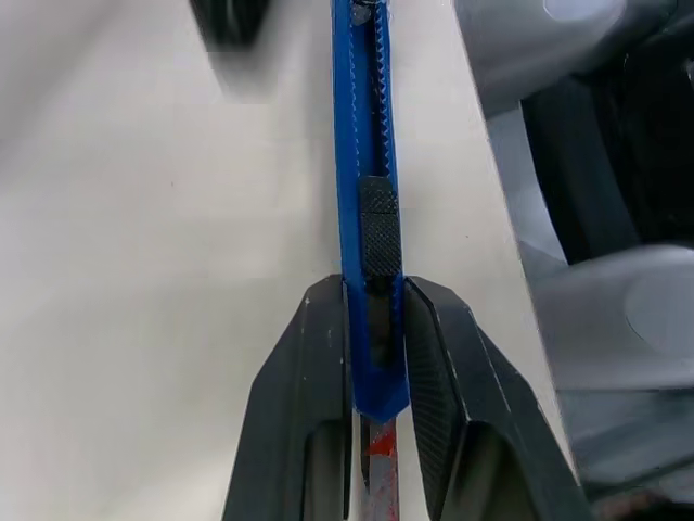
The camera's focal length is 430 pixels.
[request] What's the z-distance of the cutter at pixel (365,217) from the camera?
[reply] 3.8 in
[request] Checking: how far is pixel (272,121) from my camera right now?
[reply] 4.7 in
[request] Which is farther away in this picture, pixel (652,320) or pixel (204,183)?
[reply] pixel (652,320)
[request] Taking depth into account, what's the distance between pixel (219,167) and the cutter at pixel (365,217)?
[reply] 1.8 in
